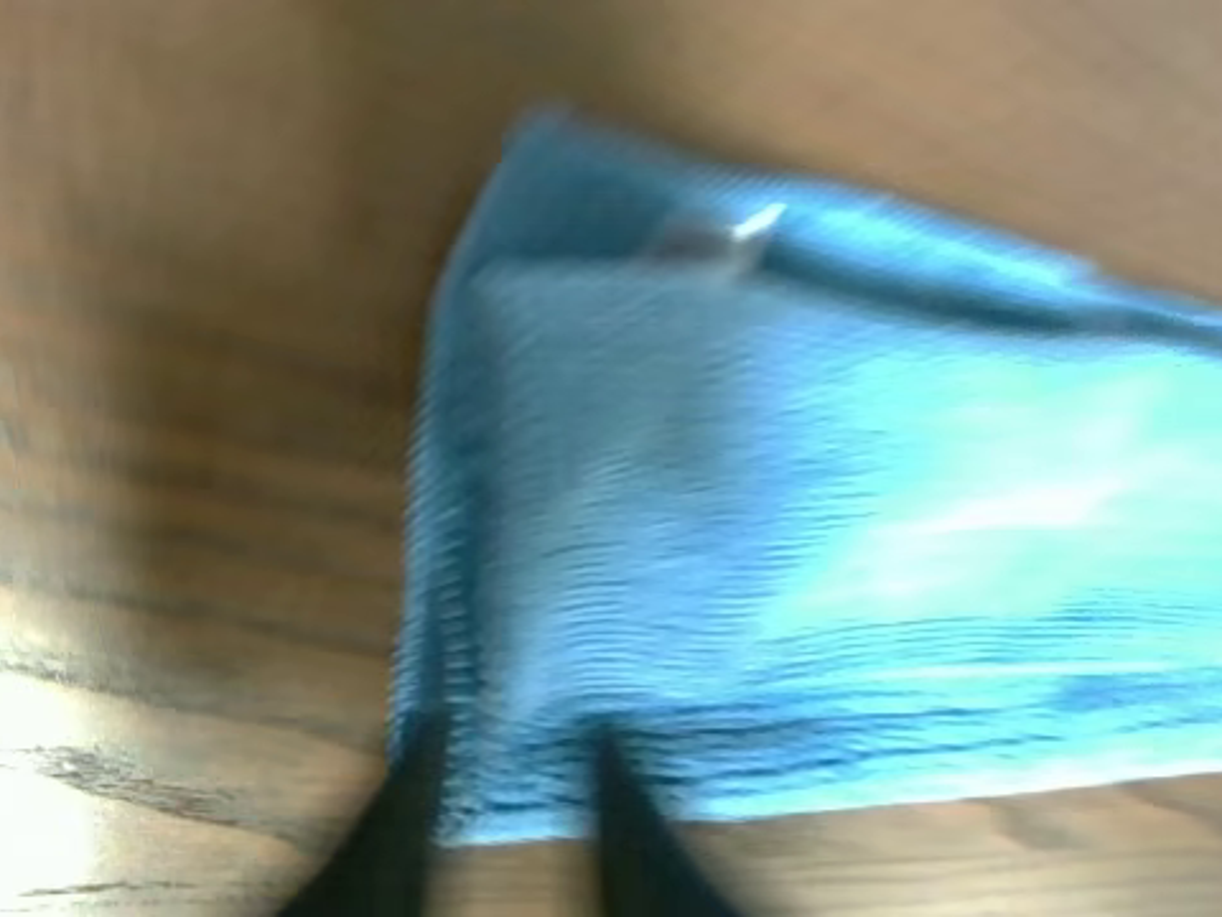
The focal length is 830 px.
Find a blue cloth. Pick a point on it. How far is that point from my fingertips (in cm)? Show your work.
Where the fingertips would meet: at (499, 752), depth: about 9.5 cm
Blue cloth: at (866, 500), depth: about 17.1 cm
Forward = object depth - fingertip depth = 17.1 - 9.5 = 7.6 cm
Right of the fingertips: about 7.5 cm
Down from the fingertips: about -2.5 cm
Straight-line distance = sqrt(forward^2 + right^2 + down^2) = sqrt(7.6^2 + 7.5^2 + (-2.5)^2) = 11.0 cm
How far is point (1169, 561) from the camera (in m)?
0.21
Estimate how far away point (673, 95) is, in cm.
15.6
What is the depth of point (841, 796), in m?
0.18
